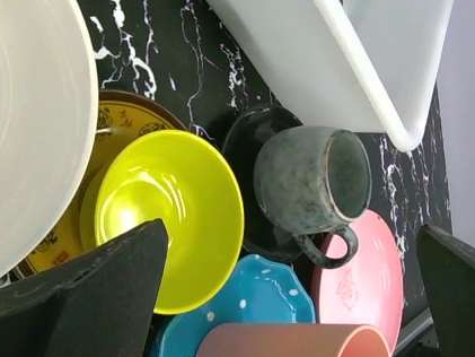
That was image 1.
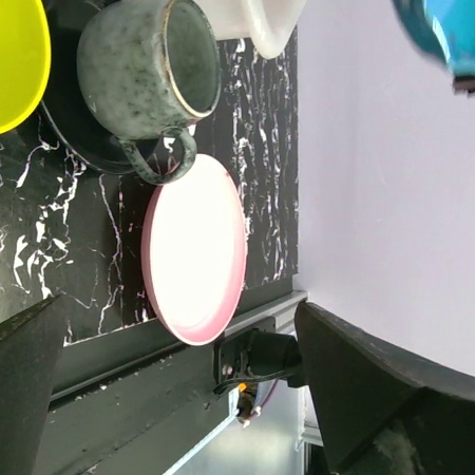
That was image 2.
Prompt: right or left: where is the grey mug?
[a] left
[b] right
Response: a

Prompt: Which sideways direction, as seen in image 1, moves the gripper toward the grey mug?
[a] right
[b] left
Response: a

